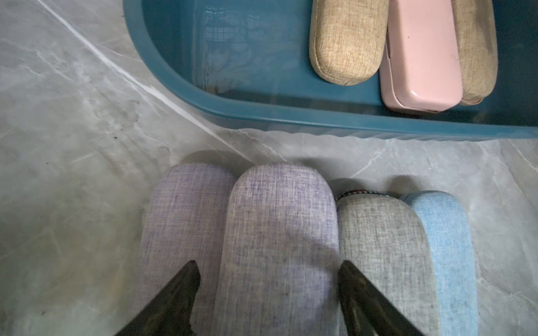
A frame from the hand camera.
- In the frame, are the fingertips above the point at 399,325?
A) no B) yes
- B
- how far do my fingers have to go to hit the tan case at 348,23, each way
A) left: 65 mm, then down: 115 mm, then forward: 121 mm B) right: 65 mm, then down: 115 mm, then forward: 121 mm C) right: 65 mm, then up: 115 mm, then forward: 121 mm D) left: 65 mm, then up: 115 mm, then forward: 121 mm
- C
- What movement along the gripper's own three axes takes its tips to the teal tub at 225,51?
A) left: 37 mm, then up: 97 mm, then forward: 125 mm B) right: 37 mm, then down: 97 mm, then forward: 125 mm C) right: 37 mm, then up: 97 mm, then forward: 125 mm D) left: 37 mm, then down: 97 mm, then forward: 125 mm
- A
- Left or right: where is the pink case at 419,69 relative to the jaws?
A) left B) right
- B
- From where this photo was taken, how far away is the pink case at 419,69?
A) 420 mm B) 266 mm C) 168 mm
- C
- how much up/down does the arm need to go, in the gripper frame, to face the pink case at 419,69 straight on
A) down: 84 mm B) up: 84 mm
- B
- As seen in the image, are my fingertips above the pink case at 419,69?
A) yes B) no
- B
